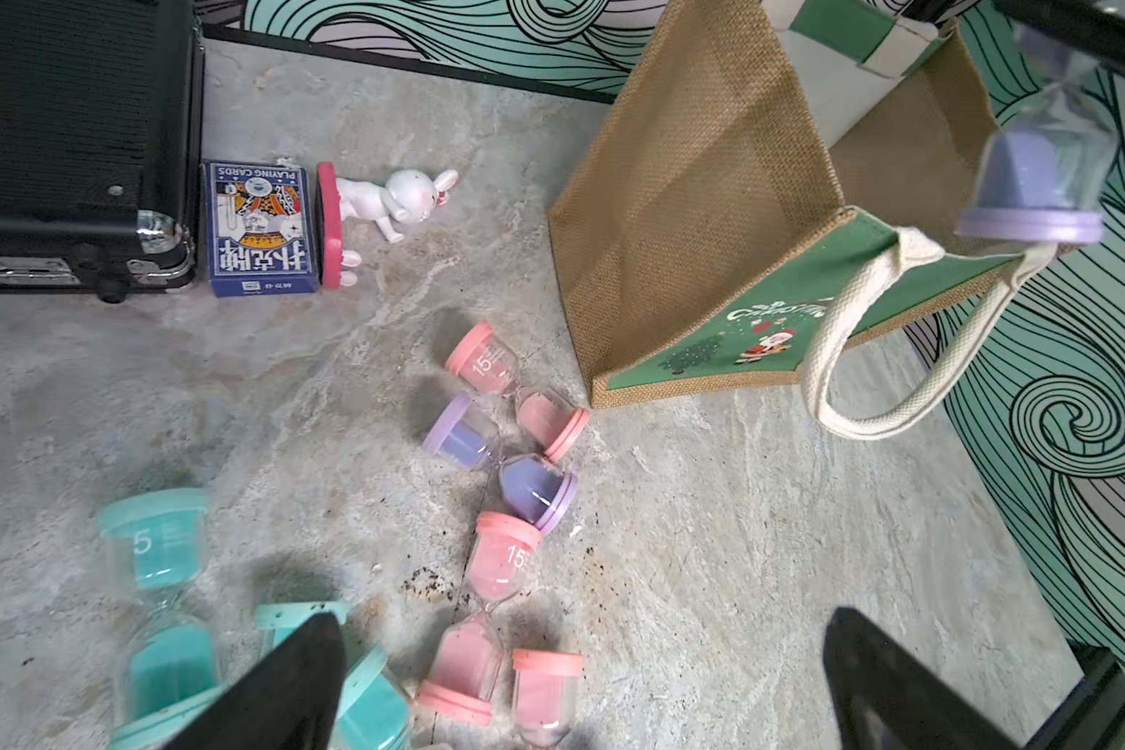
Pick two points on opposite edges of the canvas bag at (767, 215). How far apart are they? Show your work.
Actual size ~ 28.3 cm
Endpoints: (603, 125), (984, 336)
Size in the image = sqrt((984 - 603)**2 + (336 - 125)**2) = 436 px
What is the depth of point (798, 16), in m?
0.301
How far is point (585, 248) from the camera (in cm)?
38.9
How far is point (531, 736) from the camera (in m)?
0.272
